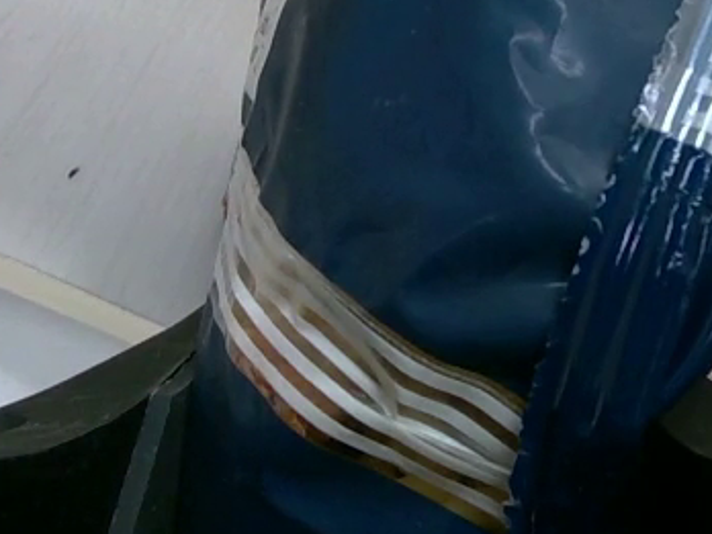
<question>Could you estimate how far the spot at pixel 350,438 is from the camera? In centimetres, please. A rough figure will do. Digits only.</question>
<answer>8</answer>
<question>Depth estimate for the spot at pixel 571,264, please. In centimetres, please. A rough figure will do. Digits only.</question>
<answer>7</answer>
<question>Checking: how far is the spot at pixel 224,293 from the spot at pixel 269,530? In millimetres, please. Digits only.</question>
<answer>26</answer>
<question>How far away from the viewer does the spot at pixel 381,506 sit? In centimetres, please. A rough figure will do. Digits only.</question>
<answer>8</answer>
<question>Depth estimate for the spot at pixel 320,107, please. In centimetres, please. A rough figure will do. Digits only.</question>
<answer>8</answer>
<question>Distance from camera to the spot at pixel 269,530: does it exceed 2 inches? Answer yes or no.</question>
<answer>Yes</answer>
